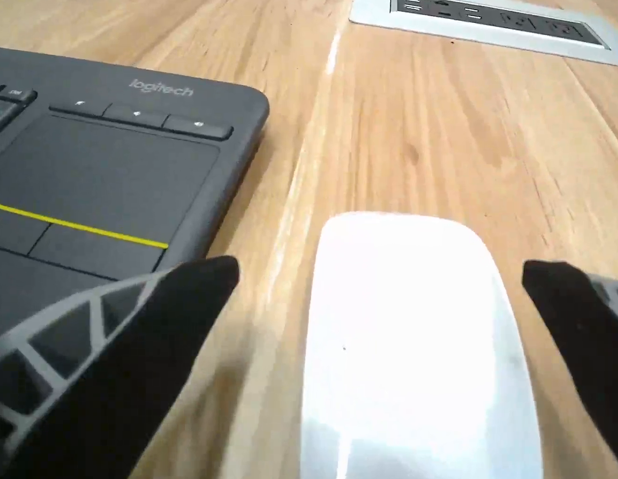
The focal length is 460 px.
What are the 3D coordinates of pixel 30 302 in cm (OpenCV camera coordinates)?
(-7.6, 1.9, 12.9)

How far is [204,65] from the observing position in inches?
9.79

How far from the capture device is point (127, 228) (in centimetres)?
14.6

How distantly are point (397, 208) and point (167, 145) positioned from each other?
0.295 ft

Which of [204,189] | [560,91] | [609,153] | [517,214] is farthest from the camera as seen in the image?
[560,91]

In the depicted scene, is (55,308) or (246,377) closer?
(55,308)

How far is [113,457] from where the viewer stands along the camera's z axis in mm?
80

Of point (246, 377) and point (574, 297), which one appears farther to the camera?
point (246, 377)

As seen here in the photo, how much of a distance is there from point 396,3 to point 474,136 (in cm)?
19.0

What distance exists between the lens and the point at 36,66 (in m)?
0.200

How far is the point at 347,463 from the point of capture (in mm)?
109

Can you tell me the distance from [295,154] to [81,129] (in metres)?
0.085

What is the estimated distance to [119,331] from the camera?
8.3cm

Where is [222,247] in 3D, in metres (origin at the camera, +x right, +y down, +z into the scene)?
(-0.030, 0.003, 0.163)

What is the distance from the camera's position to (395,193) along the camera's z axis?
0.607 ft

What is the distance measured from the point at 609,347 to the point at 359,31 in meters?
0.278

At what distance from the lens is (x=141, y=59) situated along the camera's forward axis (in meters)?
0.250

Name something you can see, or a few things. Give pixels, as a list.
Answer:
- glossy white mouse (418, 389)
